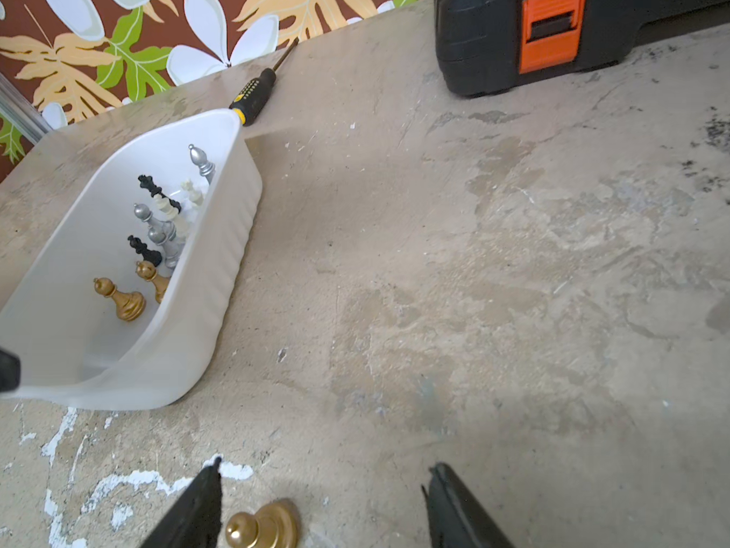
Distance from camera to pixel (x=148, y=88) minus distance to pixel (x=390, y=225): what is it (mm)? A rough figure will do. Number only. 355
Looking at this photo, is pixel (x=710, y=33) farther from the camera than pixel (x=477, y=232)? Yes
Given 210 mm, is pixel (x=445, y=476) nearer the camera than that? Yes
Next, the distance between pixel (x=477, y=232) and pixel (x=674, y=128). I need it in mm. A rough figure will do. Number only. 132
